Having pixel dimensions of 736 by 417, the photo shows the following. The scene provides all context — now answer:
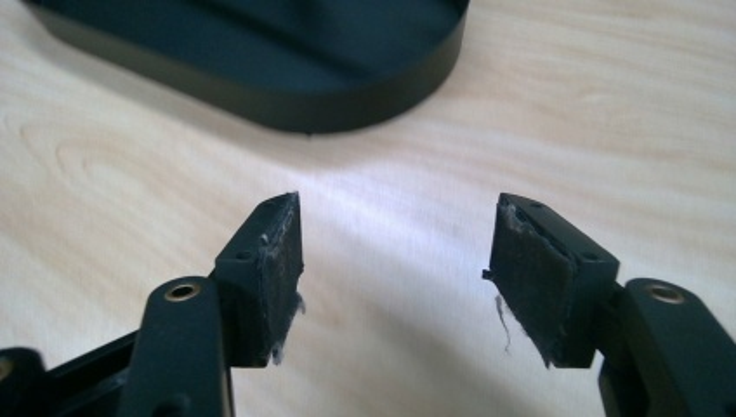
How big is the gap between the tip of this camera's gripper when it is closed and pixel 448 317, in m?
0.049

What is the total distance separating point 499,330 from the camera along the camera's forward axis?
13.7 centimetres

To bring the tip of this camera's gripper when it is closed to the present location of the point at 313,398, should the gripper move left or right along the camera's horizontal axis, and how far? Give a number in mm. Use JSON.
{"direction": "left", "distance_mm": 28}

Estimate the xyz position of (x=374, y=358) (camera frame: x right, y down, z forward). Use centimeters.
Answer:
(0.2, 5.4, 13.6)

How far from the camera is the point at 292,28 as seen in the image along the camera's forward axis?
8.79 inches

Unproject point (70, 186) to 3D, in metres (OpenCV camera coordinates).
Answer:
(-0.143, -0.010, 0.180)

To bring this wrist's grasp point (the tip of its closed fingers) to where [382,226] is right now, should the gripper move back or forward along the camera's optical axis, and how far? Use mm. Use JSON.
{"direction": "forward", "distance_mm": 48}

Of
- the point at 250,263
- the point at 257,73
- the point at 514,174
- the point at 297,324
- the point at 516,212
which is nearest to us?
the point at 250,263

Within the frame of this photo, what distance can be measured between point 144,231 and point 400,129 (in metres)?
0.126

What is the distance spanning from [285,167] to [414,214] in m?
0.064

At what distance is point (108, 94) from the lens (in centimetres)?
20.8

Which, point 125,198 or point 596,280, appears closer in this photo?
point 596,280

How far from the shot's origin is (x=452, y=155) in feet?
0.574

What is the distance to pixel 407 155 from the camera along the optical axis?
0.579 ft

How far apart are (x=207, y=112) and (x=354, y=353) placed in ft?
0.470

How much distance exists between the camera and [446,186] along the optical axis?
167 mm

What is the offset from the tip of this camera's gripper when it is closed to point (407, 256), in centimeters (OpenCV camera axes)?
(0.7, 1.3, 4.1)

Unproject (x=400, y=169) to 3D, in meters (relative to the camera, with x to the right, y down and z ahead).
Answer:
(0.015, -0.018, 0.173)

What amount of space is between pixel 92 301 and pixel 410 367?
0.426 feet

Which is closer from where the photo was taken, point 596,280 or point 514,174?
point 596,280

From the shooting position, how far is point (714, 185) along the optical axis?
15.9 centimetres

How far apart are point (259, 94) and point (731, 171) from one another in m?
0.207

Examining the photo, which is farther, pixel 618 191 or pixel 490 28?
pixel 490 28

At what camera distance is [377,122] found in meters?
0.183

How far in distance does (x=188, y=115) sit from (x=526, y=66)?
0.592ft

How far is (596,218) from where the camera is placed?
15.6 cm

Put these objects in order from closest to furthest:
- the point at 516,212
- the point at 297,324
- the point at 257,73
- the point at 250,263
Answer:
the point at 250,263 < the point at 516,212 < the point at 297,324 < the point at 257,73
